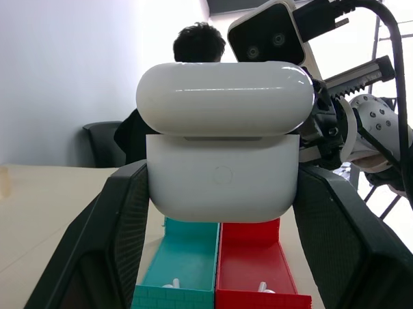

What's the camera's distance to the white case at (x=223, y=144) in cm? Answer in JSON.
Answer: {"estimate_cm": 8.6}
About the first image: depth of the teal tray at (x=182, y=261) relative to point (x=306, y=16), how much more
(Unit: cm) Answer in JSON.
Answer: {"estimate_cm": 16.6}
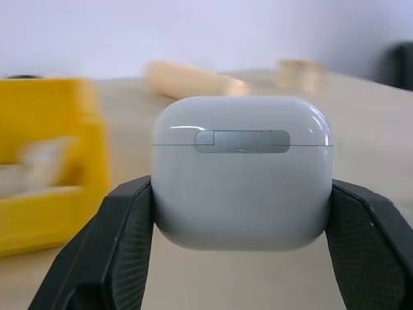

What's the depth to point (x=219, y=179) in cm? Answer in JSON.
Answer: {"estimate_cm": 8.8}
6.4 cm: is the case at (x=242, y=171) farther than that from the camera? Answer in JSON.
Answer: {"estimate": true}
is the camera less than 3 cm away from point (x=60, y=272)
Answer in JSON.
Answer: {"estimate": false}
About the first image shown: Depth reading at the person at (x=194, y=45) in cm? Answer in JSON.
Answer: {"estimate_cm": 87.0}
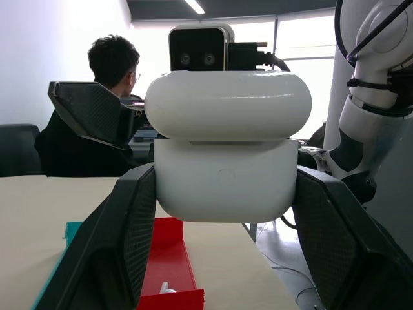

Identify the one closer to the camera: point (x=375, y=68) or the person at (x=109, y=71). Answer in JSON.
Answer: {"estimate": "point (x=375, y=68)"}
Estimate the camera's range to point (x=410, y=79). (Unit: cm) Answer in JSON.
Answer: {"estimate_cm": 23.6}
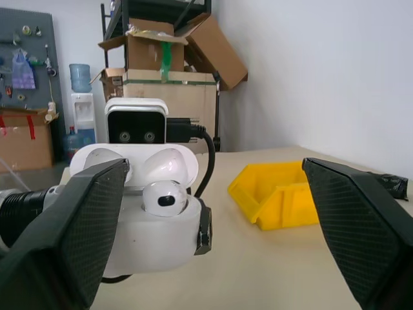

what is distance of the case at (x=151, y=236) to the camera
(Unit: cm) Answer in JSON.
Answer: {"estimate_cm": 10.4}
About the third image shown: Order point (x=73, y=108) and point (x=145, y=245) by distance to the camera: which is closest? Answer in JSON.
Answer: {"estimate": "point (x=145, y=245)"}
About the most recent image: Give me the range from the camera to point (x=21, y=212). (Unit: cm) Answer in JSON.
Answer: {"estimate_cm": 22.6}
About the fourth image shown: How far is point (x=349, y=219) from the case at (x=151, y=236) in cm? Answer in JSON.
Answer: {"estimate_cm": 7.2}
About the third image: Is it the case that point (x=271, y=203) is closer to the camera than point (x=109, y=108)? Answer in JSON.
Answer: {"estimate": true}
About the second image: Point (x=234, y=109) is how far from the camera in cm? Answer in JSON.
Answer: {"estimate_cm": 9.1}
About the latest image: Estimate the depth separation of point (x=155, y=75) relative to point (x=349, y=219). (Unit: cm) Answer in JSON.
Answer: {"estimate_cm": 108.2}
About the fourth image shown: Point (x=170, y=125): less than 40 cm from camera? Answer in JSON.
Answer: {"estimate": true}
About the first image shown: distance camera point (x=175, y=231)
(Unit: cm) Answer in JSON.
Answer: {"estimate_cm": 38.3}
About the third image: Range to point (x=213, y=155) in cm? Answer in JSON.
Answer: {"estimate_cm": 8.5}
